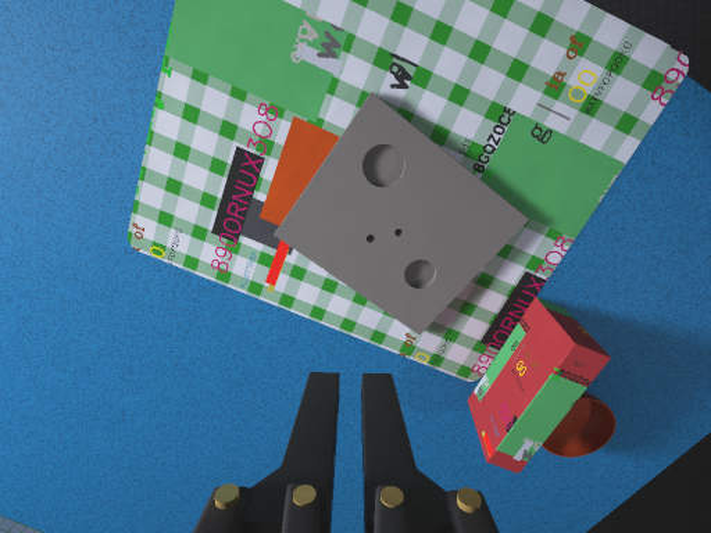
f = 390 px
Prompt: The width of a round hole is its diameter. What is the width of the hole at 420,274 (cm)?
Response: About 3.2 centimetres.

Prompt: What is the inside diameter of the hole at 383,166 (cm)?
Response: About 3.9 centimetres.

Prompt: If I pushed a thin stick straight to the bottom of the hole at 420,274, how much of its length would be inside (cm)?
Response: About 0.8 centimetres.

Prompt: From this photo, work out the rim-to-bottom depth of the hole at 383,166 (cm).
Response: About 0.7 centimetres.

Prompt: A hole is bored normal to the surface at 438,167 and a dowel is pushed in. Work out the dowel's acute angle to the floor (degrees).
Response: About 90°.

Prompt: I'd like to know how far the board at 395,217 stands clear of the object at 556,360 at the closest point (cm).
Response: About 7.0 centimetres.

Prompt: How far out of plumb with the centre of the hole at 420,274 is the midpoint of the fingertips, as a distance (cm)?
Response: About 8.6 centimetres.

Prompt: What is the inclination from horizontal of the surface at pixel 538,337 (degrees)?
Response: About 90°.

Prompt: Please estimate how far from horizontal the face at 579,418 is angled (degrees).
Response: About 1°.

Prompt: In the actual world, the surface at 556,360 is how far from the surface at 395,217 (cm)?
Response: About 19.0 centimetres.

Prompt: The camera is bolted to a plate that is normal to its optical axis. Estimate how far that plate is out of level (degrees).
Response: About 22°.

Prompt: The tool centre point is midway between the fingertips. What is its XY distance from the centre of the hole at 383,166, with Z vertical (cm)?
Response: About 3.9 centimetres.

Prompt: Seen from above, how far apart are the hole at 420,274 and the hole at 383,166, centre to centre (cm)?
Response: About 11.3 centimetres.

